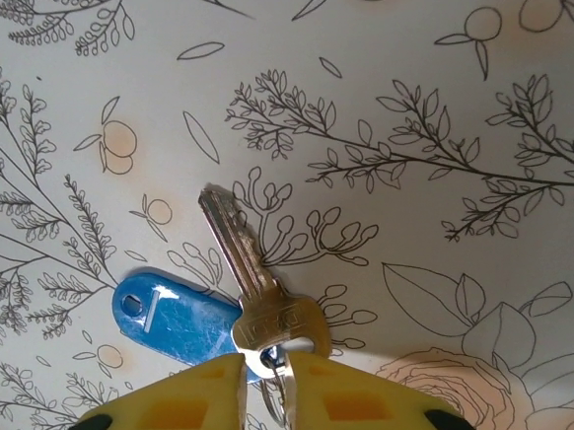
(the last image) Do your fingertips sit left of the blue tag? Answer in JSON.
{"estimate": false}
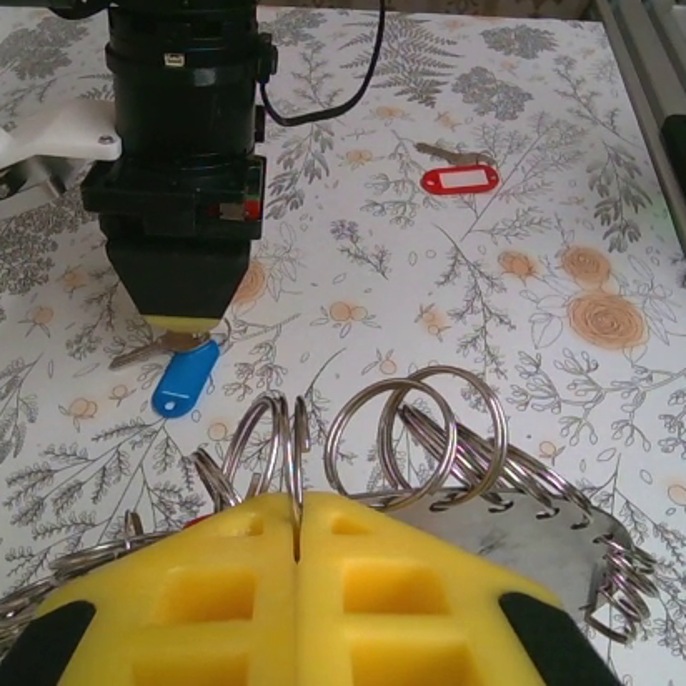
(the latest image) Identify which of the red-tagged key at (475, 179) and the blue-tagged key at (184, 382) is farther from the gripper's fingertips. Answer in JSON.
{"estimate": "red-tagged key"}
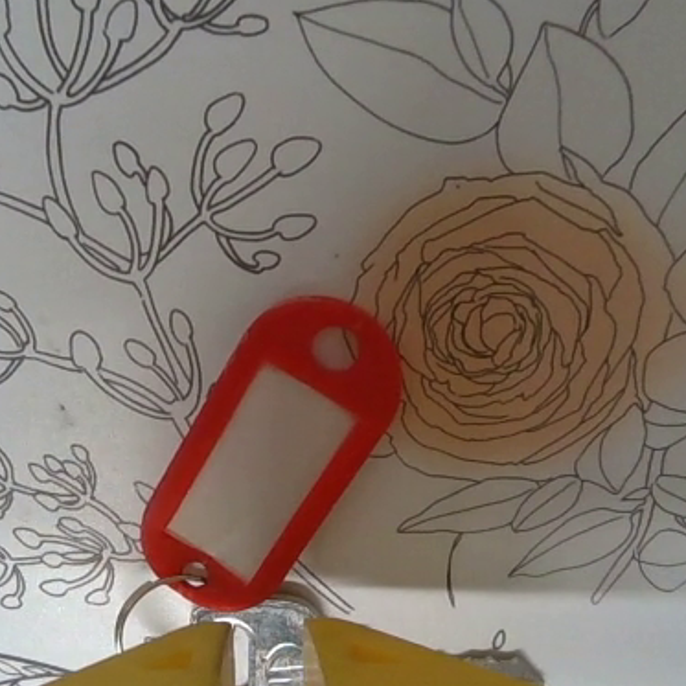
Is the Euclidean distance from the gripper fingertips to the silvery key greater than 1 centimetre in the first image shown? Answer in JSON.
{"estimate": true}
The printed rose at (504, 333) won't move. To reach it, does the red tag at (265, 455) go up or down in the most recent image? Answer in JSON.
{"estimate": "up"}
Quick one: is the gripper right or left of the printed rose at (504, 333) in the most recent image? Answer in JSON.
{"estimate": "left"}
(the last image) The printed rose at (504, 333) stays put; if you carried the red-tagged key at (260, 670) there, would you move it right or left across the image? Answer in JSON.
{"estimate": "right"}
